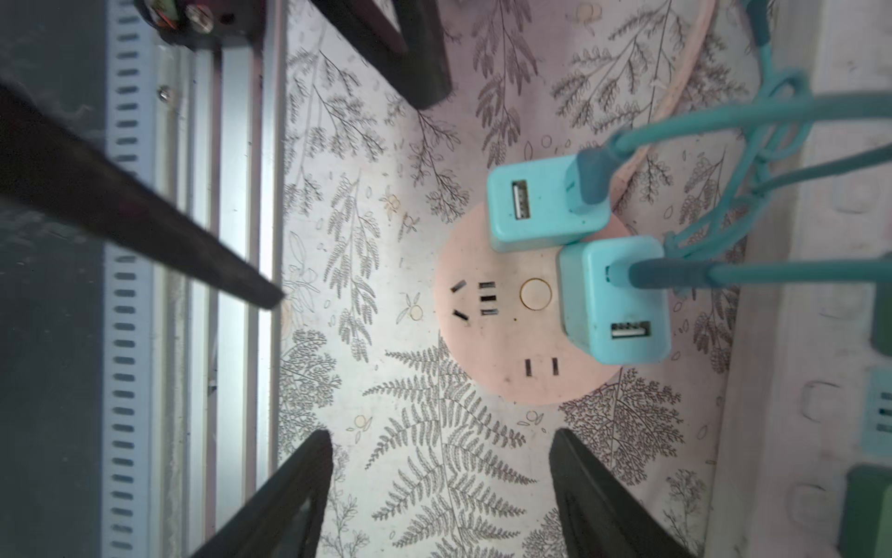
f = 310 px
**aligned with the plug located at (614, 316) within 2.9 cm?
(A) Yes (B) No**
(B)

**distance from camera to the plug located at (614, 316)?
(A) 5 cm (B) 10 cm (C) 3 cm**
(B)

